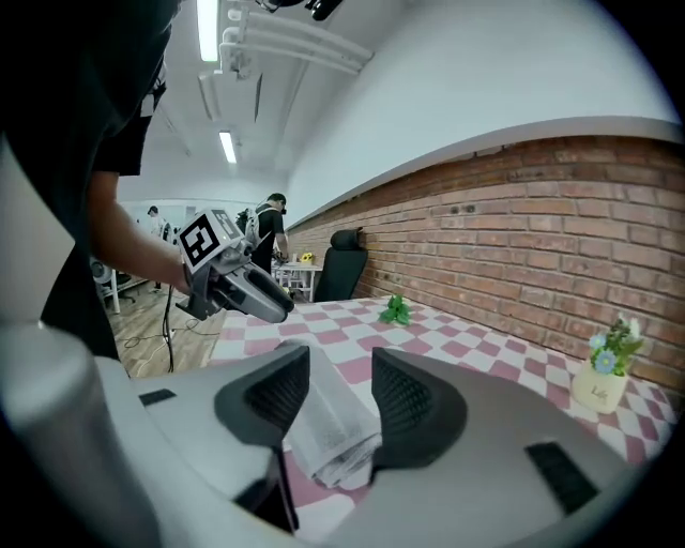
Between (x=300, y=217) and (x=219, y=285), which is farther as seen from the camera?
(x=300, y=217)

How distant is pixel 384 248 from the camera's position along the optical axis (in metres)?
1.007

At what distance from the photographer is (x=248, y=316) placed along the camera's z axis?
0.469 m

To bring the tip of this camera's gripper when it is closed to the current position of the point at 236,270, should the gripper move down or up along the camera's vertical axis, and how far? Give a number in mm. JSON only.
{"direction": "up", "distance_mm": 53}

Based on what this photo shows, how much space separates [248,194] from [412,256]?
462.9 cm

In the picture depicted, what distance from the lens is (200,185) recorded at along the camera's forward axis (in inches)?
123.23

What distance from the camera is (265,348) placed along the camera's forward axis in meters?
0.323

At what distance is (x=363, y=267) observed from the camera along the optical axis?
3.367ft

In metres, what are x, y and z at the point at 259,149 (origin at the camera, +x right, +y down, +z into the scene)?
(-1.880, -2.729, 2.907)

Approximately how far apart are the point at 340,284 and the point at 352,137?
3.907 ft

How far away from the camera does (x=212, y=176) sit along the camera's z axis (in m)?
3.214

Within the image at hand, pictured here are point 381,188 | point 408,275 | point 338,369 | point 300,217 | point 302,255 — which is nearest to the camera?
point 338,369

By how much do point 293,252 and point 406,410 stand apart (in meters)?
3.679

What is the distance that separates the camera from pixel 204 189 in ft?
10.555

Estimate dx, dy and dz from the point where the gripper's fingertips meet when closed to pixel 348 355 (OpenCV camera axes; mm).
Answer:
(19, 136, 225)

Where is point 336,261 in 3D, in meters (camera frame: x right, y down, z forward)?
(-0.050, -0.067, 1.278)

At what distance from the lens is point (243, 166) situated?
3.505 meters

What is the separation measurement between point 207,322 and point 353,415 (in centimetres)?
231.2

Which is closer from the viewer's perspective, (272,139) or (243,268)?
(243,268)

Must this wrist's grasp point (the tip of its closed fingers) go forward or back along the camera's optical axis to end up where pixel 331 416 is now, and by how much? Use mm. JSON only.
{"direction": "forward", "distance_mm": 71}

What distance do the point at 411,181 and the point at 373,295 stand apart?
2.492 ft

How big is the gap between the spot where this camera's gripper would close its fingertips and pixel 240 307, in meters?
0.164

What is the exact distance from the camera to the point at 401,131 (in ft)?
2.180

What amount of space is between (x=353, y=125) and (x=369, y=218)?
2.762 feet

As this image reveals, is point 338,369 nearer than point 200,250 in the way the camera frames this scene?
No

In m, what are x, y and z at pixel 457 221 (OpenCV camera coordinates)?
(0.492, -0.211, 0.594)

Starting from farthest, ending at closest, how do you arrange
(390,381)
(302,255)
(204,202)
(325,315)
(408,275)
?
(204,202) → (302,255) → (408,275) → (325,315) → (390,381)
